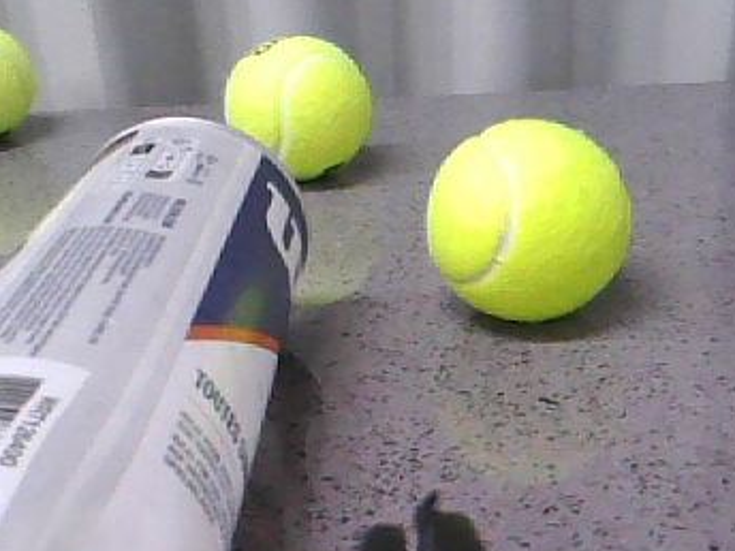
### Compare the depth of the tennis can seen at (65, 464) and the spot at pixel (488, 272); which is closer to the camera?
The tennis can seen at (65, 464).

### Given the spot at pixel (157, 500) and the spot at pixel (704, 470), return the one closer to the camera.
The spot at pixel (157, 500).

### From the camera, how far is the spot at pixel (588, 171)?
32.3 cm.

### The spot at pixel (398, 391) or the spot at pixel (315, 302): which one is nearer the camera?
The spot at pixel (398, 391).

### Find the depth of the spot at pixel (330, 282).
38.8 cm.

